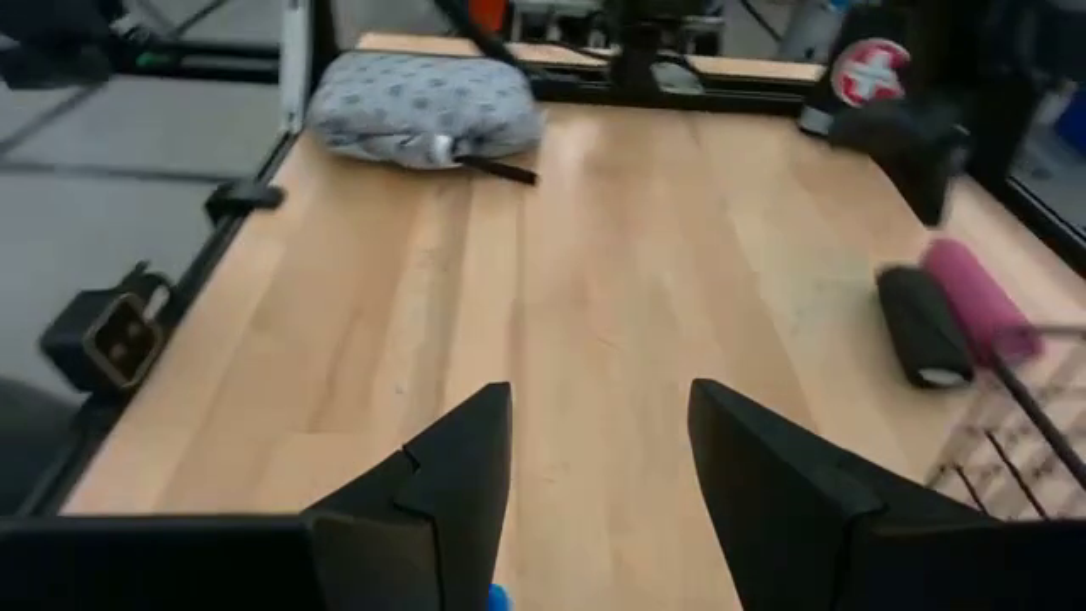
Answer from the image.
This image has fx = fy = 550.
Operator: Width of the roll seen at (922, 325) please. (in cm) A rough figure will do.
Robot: about 4 centimetres
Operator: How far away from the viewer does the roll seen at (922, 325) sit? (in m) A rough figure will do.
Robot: about 0.38 metres
